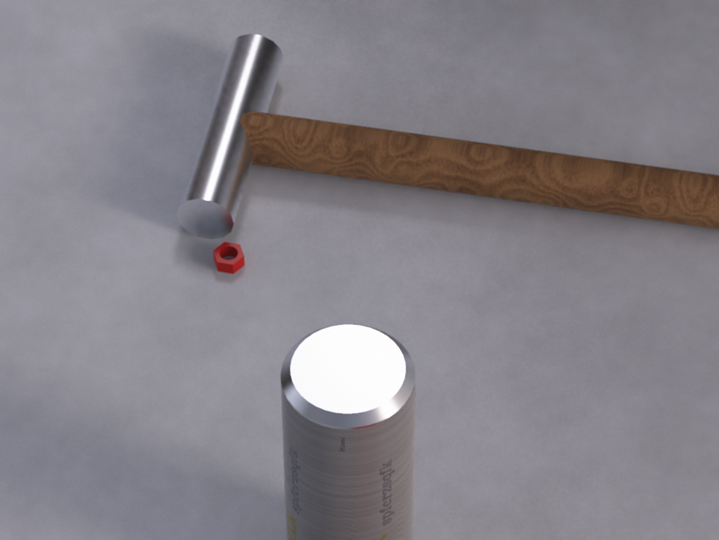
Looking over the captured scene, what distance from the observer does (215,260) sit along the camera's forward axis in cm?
146.1

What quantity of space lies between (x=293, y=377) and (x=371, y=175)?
257 millimetres

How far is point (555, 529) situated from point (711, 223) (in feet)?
0.606

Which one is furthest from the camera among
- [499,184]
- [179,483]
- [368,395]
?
[499,184]

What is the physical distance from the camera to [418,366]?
1425 mm

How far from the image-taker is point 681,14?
1.575 meters

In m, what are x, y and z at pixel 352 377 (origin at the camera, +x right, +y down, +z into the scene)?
(-0.003, 0.042, 1.246)

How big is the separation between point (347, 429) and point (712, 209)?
0.294 m

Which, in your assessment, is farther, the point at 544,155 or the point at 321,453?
the point at 544,155

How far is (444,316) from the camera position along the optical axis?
1.444m

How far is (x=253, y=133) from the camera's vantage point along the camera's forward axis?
4.885 ft

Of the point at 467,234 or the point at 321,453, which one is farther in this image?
the point at 467,234

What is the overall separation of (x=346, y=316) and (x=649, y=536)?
18.0cm

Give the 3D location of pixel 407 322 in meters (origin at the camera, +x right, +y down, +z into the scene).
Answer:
(0.022, 0.024, 1.442)

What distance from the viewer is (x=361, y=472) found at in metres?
1.256

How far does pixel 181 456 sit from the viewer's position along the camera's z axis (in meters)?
1.391

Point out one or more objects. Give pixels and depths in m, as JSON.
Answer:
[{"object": "hammer", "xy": [408, 159], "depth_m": 1.479}]

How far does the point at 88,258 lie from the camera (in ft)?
4.820
